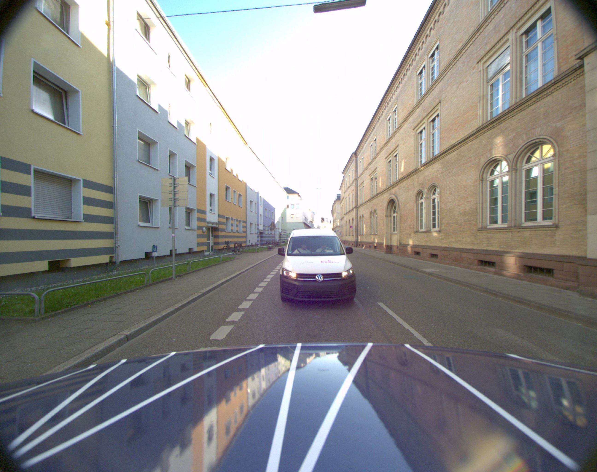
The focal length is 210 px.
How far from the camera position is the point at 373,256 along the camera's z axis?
1736cm

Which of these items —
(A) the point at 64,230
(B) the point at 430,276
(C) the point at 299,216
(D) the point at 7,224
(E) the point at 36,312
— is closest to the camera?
(E) the point at 36,312

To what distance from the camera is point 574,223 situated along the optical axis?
18.4ft

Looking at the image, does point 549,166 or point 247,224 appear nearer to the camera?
point 549,166

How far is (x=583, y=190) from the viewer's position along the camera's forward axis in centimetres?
543

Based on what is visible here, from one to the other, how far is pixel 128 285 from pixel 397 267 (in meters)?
12.0

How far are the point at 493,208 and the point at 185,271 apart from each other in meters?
12.9

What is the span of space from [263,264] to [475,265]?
34.3ft

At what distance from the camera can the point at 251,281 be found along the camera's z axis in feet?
26.0

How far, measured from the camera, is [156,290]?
6.24 metres

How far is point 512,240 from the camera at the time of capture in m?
7.33

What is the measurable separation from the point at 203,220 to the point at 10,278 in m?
9.60

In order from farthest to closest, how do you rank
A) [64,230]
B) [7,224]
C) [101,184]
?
[101,184] → [64,230] → [7,224]

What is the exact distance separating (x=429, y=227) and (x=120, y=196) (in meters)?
15.4

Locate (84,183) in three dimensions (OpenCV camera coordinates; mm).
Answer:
(-6972, -1766, 6782)

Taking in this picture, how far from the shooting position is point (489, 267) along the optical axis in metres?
8.45

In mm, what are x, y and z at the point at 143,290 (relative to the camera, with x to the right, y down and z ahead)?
(-4538, 1503, 6102)

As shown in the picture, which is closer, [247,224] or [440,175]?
[440,175]

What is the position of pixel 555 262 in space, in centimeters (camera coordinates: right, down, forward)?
(735, 69, 602)

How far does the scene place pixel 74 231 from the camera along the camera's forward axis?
21.3ft

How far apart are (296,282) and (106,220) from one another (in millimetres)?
7763

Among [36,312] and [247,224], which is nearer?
[36,312]

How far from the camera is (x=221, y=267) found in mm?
10952
